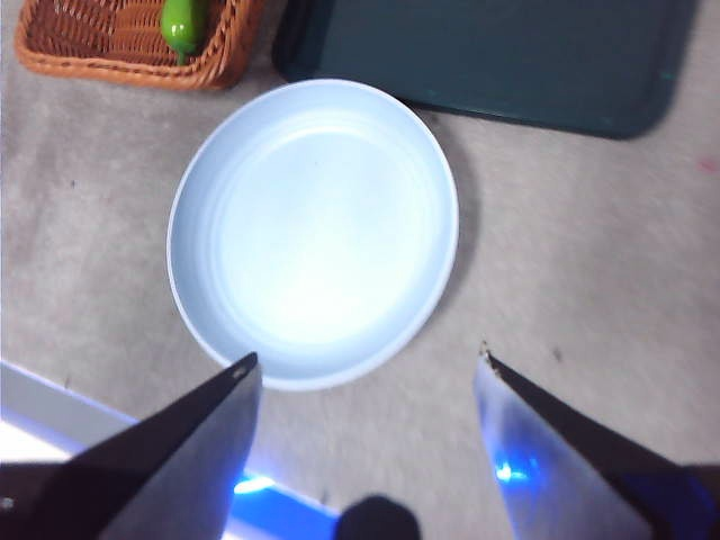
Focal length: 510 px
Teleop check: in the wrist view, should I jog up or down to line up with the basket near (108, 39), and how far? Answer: up: 0.097 metres
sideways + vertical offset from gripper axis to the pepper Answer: left: 0.132 metres and up: 0.108 metres
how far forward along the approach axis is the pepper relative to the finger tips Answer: around 0.290 metres
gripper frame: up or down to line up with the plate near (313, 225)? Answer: down
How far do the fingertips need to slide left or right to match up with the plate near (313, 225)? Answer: left: 0.038 metres
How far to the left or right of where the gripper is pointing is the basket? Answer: left: 0.217 metres
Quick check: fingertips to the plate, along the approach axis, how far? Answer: around 0.219 metres
